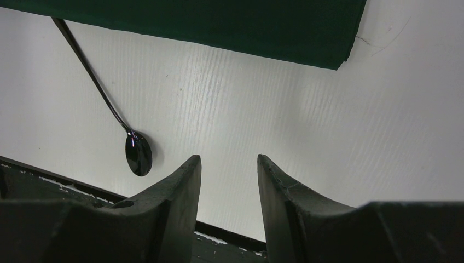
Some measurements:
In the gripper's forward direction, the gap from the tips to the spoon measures 71 mm.
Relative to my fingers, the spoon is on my left.
